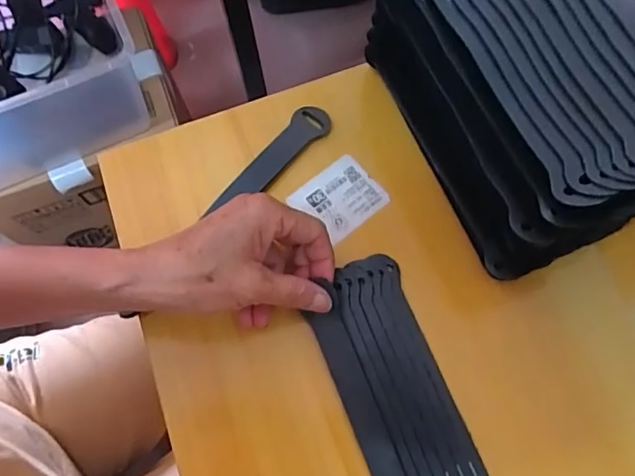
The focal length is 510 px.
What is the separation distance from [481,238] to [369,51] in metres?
0.16

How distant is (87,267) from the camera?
0.27 meters

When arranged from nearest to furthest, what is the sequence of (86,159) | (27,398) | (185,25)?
(27,398) → (86,159) → (185,25)

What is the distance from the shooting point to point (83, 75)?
1.669 ft

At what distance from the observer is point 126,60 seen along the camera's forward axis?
0.51 metres

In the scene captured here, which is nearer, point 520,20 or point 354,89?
point 520,20

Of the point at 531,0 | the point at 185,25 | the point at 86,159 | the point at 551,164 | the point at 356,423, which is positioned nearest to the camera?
the point at 551,164

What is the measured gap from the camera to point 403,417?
30.0cm

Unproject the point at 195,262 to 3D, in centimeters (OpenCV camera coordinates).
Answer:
(-6.5, 1.3, 27.1)

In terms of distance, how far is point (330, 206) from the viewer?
35.8 cm

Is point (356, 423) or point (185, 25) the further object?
point (185, 25)

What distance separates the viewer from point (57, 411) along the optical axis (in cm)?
39.8

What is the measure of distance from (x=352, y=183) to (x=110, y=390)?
25.2cm

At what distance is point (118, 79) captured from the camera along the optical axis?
1.940ft

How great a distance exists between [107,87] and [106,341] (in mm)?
324

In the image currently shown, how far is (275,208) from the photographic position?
0.955 feet

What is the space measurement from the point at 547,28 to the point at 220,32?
96.1 cm

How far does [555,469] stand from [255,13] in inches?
41.96

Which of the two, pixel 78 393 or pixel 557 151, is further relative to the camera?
pixel 78 393

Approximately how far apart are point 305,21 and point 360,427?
1.01 metres

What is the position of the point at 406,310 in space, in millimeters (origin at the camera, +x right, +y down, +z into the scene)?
(58, 48, 333)

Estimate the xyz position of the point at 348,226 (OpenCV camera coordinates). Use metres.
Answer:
(0.022, -0.008, 0.351)

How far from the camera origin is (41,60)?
0.69m
